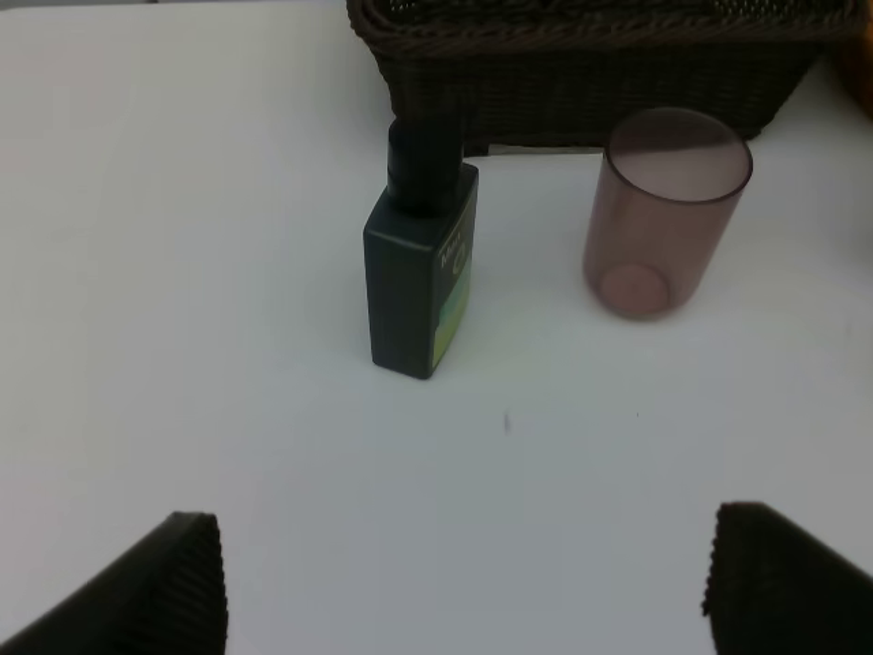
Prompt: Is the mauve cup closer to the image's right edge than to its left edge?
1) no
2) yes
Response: 2

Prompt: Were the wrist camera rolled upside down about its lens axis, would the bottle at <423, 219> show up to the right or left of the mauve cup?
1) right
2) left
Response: 1

